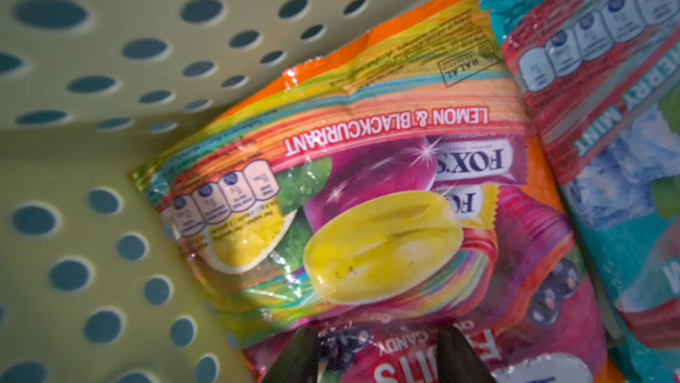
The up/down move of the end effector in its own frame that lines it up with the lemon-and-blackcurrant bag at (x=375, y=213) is 1.6 inches up.
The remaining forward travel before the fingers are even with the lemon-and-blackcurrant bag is 0.7 inches.
